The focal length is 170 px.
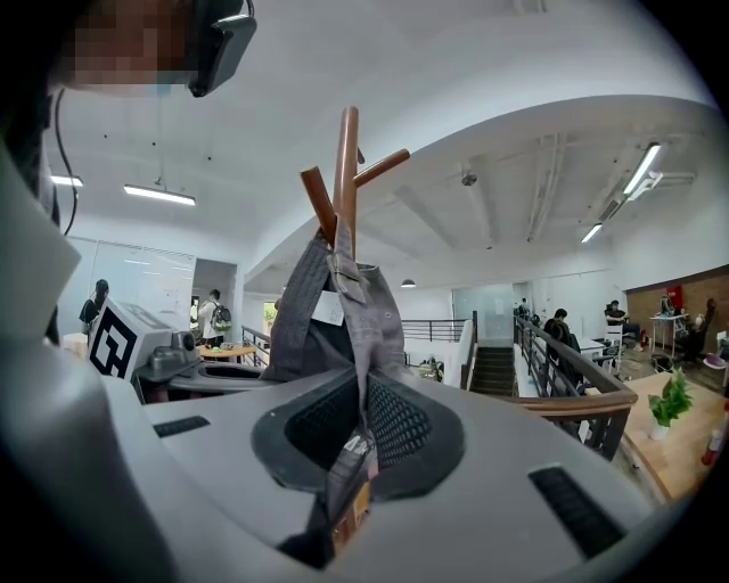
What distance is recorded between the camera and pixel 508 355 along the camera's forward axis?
406.9cm

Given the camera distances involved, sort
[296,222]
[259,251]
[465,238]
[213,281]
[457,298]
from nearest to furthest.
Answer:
1. [296,222]
2. [259,251]
3. [213,281]
4. [465,238]
5. [457,298]

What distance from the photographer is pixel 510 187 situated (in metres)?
2.336

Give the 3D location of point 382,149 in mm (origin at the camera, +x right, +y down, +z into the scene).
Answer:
(102, -884, 924)

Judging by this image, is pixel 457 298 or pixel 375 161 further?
pixel 457 298

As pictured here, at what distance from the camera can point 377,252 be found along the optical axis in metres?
5.727

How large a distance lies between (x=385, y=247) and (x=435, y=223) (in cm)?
180.8

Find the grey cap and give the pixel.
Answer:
(343, 302)

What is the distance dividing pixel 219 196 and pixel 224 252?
3.757 feet

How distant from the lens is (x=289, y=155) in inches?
81.36

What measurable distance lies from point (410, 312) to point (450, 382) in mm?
3721

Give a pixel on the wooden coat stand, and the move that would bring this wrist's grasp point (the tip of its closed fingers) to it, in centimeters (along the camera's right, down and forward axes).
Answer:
(344,161), offset (-2.5, -23.9, 11.1)

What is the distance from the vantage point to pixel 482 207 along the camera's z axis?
3116 millimetres

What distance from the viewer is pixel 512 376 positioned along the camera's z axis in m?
3.570

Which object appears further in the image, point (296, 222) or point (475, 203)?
point (475, 203)

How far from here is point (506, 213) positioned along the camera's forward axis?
315.6 cm

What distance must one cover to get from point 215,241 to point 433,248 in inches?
229.89

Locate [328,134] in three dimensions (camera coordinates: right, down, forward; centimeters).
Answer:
(-42.6, -174.1, 155.3)

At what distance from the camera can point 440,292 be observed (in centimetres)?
636.5
